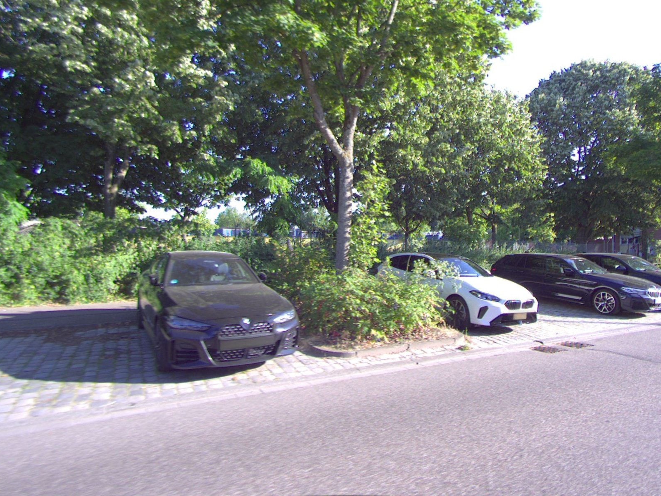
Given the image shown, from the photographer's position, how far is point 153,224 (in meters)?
12.5

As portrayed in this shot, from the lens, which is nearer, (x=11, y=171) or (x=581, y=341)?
(x=581, y=341)

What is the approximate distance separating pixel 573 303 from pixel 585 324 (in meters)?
3.07

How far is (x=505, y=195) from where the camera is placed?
67.3ft

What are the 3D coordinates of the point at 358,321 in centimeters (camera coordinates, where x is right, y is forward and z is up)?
(52, 735, -128)

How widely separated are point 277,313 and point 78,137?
53.1ft

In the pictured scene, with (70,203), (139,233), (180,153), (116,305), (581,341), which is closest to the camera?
(581,341)

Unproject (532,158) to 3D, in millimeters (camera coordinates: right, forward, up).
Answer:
(9134, 17981, 3871)

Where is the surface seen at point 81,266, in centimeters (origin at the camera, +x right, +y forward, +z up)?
(-624, 1049, -45)

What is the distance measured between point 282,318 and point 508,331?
15.7 feet

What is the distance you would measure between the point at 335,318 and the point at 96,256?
7329 millimetres

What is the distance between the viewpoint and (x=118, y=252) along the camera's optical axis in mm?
11514

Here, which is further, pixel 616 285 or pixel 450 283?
pixel 616 285

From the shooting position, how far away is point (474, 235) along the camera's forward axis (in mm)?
17941

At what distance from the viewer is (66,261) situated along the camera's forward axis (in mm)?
10468

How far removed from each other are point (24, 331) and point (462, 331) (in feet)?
26.0

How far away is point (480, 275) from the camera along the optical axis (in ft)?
28.6

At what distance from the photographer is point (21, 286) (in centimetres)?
979

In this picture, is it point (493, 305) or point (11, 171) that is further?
point (11, 171)

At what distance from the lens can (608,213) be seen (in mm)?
25042

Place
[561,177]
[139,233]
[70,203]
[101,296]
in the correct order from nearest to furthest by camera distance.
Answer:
[101,296], [139,233], [70,203], [561,177]

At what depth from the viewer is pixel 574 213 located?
24.2 meters

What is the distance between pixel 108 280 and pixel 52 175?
6445mm
